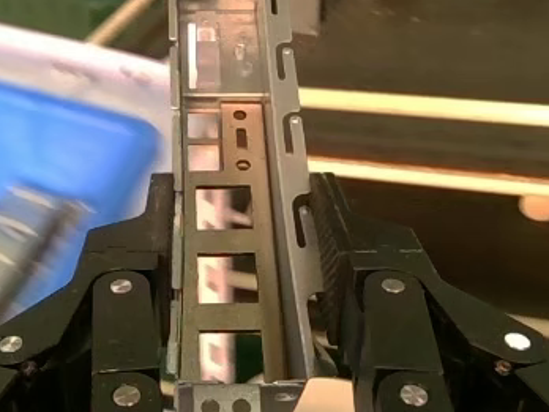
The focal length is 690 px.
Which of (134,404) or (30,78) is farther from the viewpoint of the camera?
(30,78)

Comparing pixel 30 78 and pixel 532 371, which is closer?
pixel 532 371

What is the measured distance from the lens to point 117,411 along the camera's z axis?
3.56 inches

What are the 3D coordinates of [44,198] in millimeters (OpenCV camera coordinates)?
(-125, -4, 363)

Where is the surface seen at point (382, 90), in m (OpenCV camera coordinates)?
(0.163, -0.179, 1.083)

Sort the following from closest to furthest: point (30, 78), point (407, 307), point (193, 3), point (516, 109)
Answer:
point (407, 307)
point (193, 3)
point (30, 78)
point (516, 109)

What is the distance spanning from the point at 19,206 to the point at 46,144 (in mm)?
37

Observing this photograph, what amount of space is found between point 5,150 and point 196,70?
22.5 cm

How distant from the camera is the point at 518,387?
104 millimetres

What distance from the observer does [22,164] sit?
37.2cm

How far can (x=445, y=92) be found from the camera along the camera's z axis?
1075mm

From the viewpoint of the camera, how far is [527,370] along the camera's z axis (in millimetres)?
105

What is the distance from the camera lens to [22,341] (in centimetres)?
10.4

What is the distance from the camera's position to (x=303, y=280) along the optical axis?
0.153m

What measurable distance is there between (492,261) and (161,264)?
1.234 meters

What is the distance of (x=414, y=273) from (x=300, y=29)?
47.54 inches

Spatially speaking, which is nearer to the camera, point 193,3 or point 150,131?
point 193,3

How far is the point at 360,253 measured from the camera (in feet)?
0.434

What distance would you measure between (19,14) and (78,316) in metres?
3.648

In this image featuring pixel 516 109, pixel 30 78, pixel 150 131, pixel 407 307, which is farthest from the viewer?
pixel 516 109

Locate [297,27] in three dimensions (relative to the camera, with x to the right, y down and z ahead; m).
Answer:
(0.039, -0.334, 1.292)

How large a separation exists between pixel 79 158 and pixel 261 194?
0.723ft

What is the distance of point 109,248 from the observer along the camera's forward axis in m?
0.131
